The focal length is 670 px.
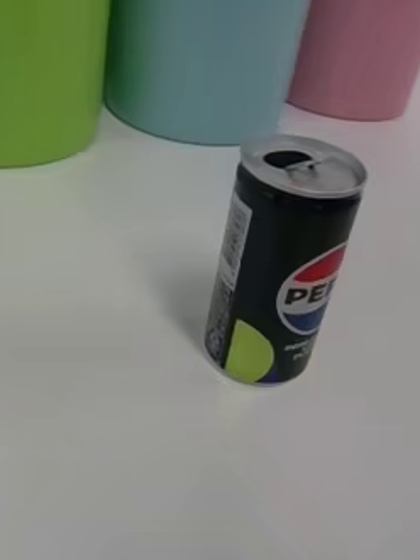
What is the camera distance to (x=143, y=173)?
1.517 ft

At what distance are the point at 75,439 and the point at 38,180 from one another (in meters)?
0.218

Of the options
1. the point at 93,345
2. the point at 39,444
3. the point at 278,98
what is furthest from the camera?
the point at 278,98

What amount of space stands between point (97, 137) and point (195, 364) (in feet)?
0.808

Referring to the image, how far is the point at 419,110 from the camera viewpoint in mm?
646

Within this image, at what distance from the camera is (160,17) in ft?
1.493

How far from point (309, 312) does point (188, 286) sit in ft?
0.309

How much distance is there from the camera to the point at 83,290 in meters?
0.347

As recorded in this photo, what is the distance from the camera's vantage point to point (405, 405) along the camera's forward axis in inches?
12.23

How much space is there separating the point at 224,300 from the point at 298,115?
13.38 inches

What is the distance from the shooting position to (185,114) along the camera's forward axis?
1.614ft

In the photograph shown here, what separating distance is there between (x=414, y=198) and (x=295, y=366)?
237 millimetres

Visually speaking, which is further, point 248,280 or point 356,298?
point 356,298

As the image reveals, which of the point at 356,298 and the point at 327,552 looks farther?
the point at 356,298

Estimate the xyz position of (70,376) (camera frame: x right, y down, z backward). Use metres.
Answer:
(-0.062, 0.042, -0.295)

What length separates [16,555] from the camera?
22.5 centimetres

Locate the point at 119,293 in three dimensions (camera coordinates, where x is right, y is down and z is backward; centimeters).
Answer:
(-4.7, 0.7, -35.0)

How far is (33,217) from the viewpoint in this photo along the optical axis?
39.7 cm

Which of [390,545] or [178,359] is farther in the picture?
[178,359]

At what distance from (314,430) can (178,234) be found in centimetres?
16.2

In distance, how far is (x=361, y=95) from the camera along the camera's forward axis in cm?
58.1

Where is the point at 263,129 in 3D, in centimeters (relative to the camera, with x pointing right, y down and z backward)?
(4.2, -12.0, -52.4)

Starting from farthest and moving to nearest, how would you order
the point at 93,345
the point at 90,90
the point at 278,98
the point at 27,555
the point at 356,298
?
1. the point at 278,98
2. the point at 90,90
3. the point at 356,298
4. the point at 93,345
5. the point at 27,555
